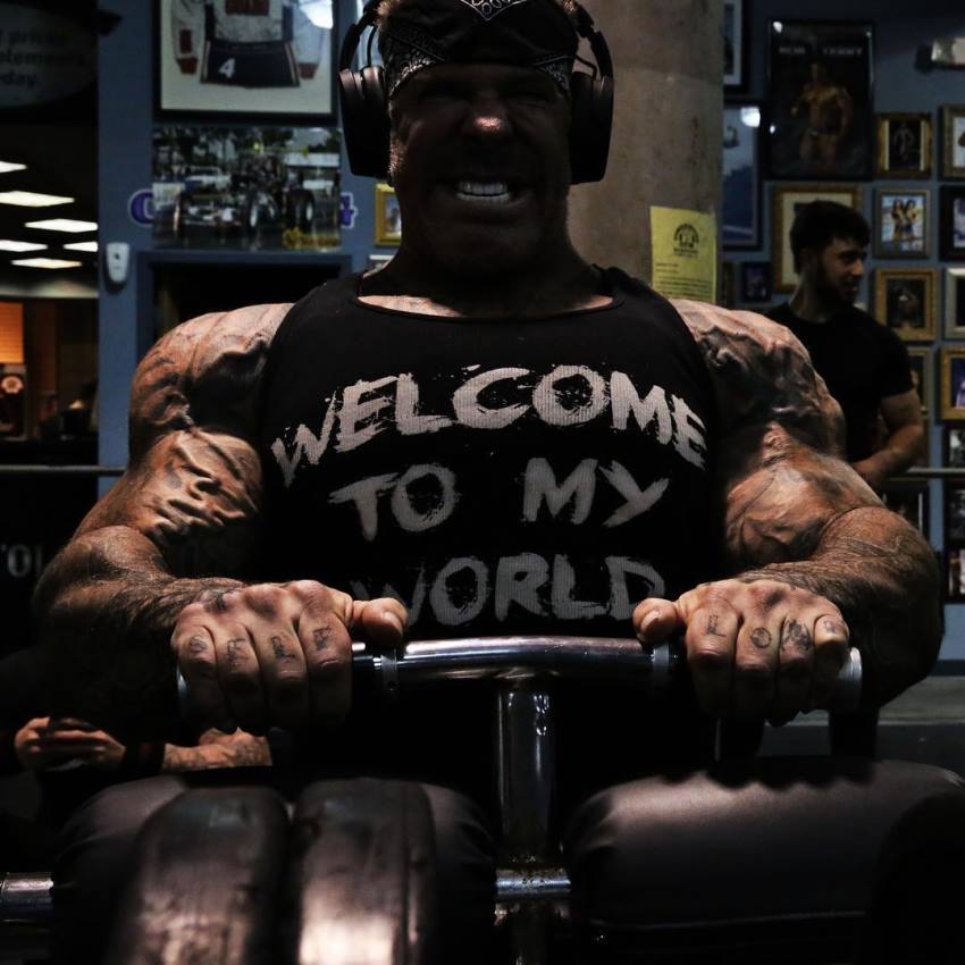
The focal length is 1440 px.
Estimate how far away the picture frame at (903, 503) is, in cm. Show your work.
Edges: (925, 480), (925, 537)
Actual size: about 20.8 cm
Apparent size = 537 - 480 = 57 px
Distance from the camera = focal length * actual size / apparent size = 1440 * 20.8 / 57 = 525.5 cm
